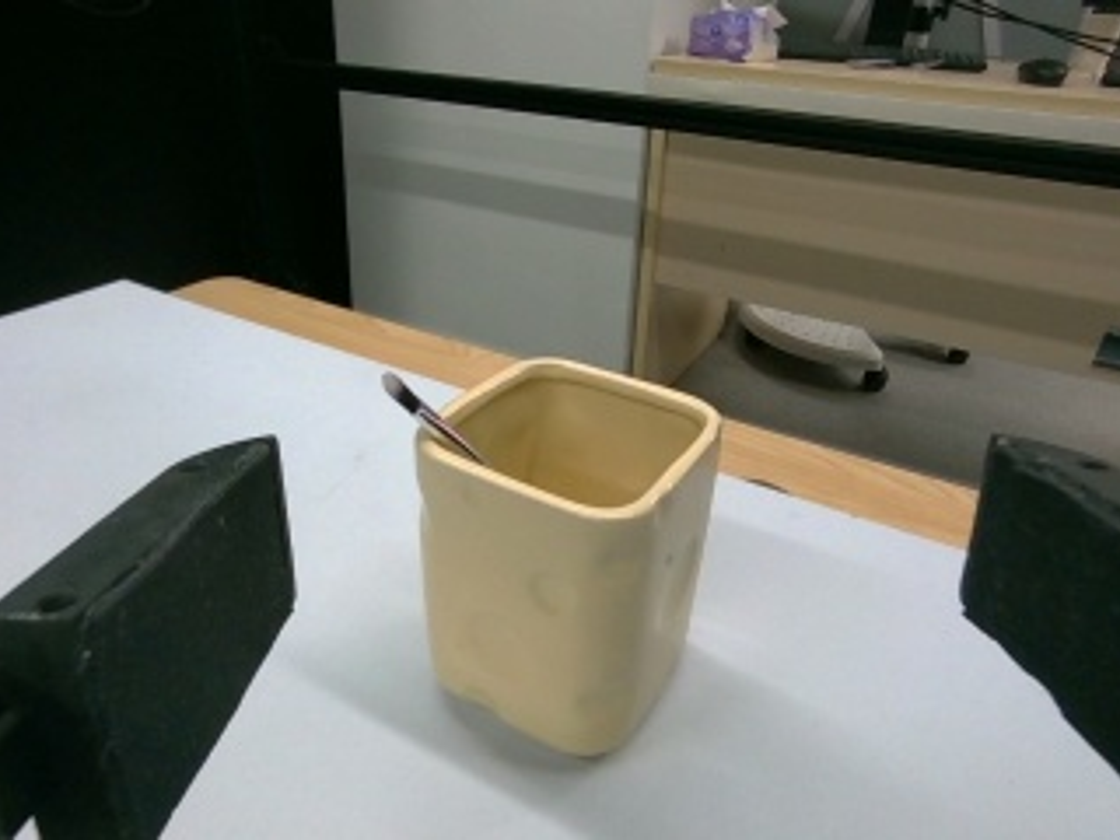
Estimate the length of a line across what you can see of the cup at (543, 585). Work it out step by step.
Actual span ~ 12.9 cm
Endpoints: (518, 729), (583, 364)
Apparent span = sqrt((583 - 518)**2 + (729 - 364)**2) = 371 px
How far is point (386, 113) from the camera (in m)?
1.70
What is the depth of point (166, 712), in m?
0.07
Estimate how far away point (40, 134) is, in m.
1.15
